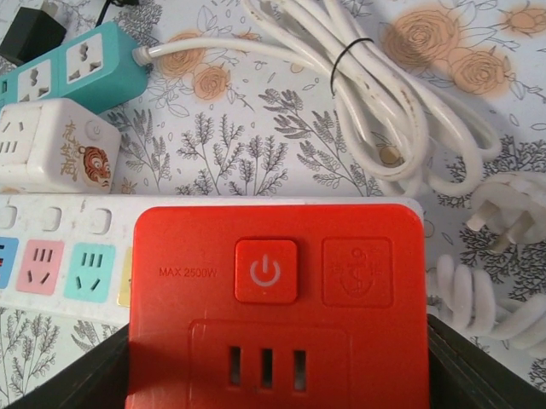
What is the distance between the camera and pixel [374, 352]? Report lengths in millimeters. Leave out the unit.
65
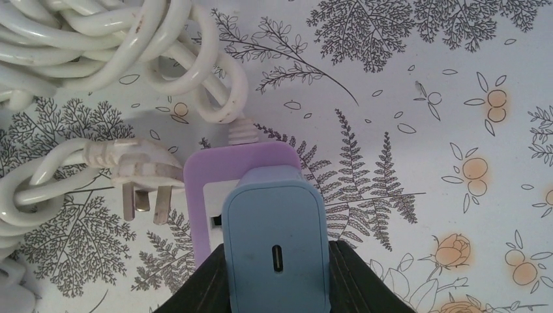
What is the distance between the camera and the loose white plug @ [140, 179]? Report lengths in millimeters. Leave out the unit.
124
